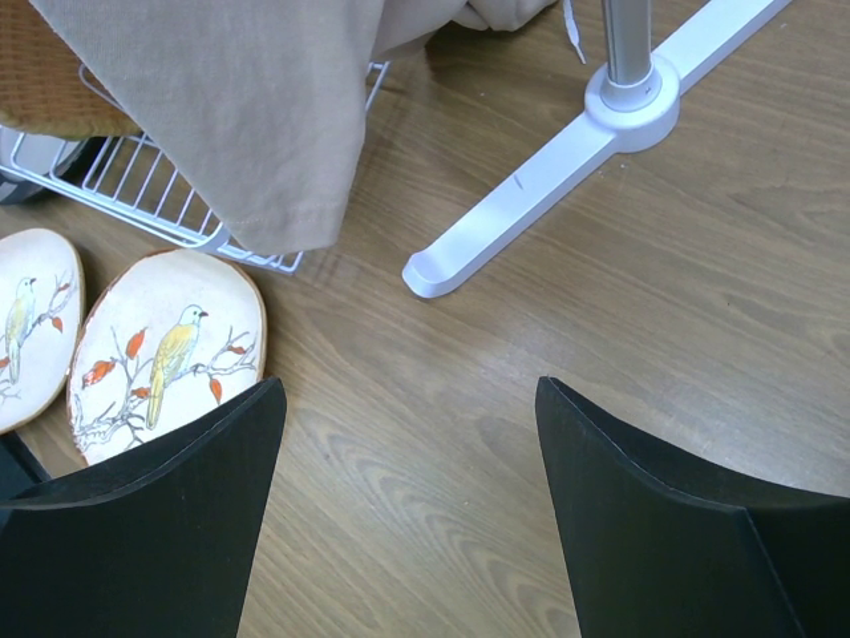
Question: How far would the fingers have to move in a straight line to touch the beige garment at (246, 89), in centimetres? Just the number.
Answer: 14.2

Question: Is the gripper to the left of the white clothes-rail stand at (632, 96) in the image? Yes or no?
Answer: Yes

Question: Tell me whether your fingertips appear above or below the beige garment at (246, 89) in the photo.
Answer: Below

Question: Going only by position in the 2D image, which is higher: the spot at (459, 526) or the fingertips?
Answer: The fingertips

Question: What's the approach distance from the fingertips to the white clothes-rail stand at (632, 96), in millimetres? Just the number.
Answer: 223

